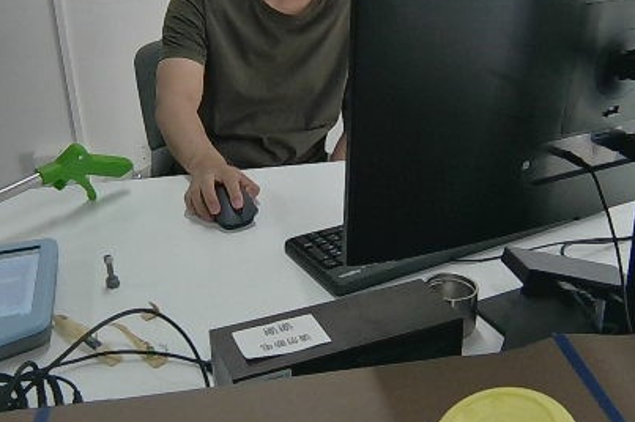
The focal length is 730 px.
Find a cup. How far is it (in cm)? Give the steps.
Location: (456, 290)
Opposite edges: (443, 273), (475, 318)
Size in the image = √((475 − 443)² + (318 − 273)²) = 55 px
Physical size ≈ 5.9 cm
Distance = focal length × physical size ÷ size in the image = 730 × 5.9 ÷ 55 = 78.3 cm
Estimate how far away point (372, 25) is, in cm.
55.1
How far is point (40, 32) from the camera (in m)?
2.265
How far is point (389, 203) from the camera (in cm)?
62.8
